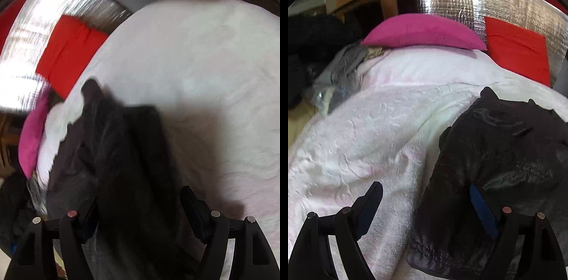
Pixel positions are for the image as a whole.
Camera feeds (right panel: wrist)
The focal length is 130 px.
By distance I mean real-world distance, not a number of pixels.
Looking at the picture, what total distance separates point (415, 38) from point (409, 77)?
13.7 centimetres

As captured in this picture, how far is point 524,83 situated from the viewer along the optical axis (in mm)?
362

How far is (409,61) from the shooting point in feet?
1.214

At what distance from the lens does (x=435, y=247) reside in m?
0.078

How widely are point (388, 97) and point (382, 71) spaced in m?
0.145

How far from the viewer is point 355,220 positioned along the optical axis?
0.060 meters

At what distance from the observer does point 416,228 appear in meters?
0.092

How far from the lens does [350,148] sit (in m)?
0.217

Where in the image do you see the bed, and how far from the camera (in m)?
(374, 138), 0.224 m

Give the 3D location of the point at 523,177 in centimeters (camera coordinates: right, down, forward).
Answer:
(10.4, 3.9, 11.1)

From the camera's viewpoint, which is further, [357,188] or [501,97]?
[501,97]

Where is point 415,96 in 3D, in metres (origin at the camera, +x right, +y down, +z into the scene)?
(-0.029, -0.104, 0.306)

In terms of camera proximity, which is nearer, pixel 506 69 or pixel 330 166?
pixel 330 166

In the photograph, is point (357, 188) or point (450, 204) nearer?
point (450, 204)

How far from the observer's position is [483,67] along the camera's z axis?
35.1cm

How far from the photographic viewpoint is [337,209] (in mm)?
144

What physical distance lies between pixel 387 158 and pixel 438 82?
0.280m

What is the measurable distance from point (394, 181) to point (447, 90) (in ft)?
0.820
